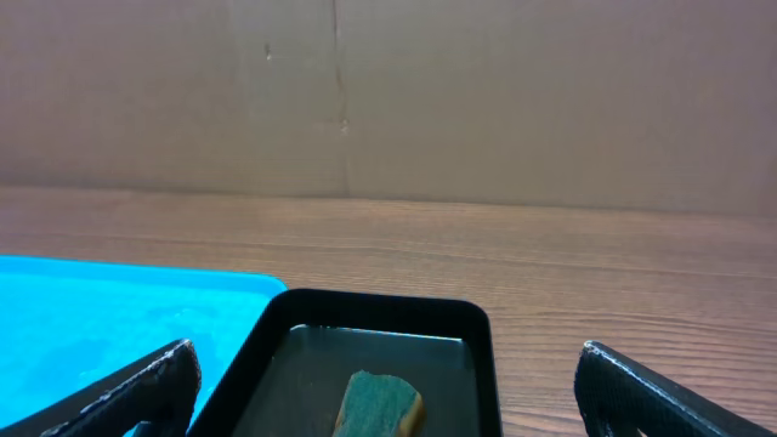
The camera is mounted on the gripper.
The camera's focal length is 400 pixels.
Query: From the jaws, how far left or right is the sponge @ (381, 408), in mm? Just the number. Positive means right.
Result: -3
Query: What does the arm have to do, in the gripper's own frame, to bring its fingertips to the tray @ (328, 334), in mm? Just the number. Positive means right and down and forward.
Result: (-54, 178, 213)
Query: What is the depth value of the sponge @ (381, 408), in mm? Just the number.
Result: 261
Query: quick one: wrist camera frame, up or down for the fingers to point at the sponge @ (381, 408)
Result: down
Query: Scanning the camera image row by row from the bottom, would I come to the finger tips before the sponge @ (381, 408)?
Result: no
